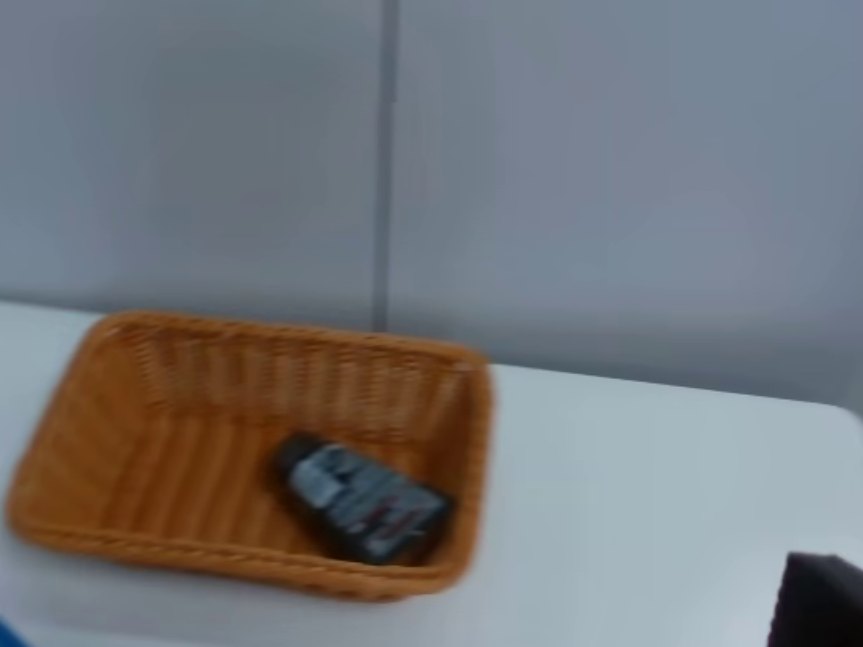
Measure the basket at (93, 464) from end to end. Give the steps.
True size ~ 29.2 cm
Endpoints: (40, 420), (484, 483)
Apparent size = sqrt((484 - 40)**2 + (483 - 420)**2) = 448 px
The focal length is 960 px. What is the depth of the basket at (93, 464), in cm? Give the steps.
Depth = focal length * true size / apparent size = 960 * 29.2 / 448 = 62.6 cm
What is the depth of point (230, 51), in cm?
61.9
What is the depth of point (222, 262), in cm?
77.0
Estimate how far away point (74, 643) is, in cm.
63.5
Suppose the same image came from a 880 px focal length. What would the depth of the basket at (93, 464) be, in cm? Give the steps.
Depth = focal length * true size / apparent size = 880 * 29.2 / 448 = 57.4 cm
